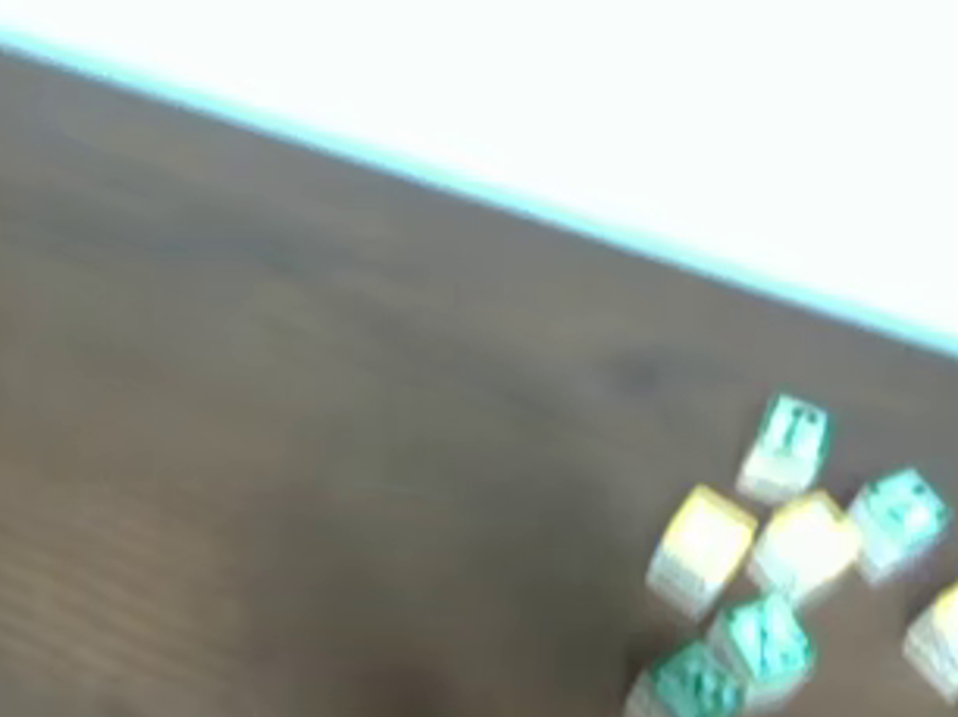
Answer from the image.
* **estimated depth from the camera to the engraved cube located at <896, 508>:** 44 centimetres.
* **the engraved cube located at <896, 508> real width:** 4 centimetres.
